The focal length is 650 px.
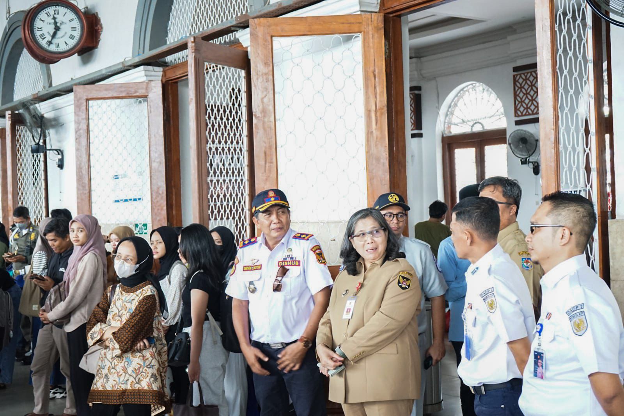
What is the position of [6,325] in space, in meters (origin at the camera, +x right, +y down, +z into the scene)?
(-2.35, 0.90, 5.01)

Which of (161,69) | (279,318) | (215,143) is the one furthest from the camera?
(161,69)

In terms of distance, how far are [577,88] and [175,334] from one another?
5.07 m

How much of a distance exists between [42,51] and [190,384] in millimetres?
5562

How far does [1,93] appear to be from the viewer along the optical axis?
9906 mm

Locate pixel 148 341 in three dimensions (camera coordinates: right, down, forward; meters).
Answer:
(-0.85, 0.69, 3.38)

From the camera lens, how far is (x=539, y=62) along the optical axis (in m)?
3.21

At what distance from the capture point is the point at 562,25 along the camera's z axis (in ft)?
11.1

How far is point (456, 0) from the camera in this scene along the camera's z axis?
580 cm

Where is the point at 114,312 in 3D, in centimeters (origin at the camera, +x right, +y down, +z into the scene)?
(-104, 55, 344)

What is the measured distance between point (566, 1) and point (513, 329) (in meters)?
2.08

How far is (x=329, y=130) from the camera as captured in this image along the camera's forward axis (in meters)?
4.52

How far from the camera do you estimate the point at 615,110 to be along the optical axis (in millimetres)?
3236

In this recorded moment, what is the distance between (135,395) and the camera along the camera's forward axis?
11.0ft

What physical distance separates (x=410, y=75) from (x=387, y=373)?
7294 mm

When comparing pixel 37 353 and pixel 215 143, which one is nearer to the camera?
pixel 37 353

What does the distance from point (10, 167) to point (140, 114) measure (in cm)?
315

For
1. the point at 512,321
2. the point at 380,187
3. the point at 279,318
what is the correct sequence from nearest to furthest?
1. the point at 512,321
2. the point at 279,318
3. the point at 380,187

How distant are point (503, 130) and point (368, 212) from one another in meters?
6.46

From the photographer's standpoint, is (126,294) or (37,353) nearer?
(126,294)

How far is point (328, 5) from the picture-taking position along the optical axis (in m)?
4.45

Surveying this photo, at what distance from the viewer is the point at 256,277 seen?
3205 millimetres

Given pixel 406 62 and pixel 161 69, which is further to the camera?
pixel 161 69
